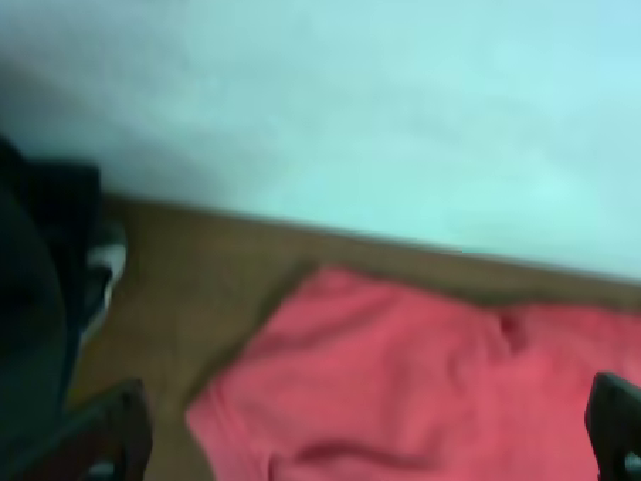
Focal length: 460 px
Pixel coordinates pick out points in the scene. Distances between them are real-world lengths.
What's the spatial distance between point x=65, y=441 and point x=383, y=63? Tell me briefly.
Between point x=65, y=441 and point x=383, y=63, the distance is 21.0 cm.
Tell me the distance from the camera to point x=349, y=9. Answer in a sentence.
The distance between the camera and point x=349, y=9 comes out to 21.1 cm.
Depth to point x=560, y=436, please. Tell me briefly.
The depth of point x=560, y=436 is 27.7 cm.
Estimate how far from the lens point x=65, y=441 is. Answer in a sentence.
The estimated depth of point x=65, y=441 from the camera is 7.5 cm.
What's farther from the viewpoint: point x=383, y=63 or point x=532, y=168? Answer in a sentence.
Of point x=383, y=63 and point x=532, y=168, the one with the larger depth is point x=532, y=168.
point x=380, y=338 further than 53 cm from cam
no
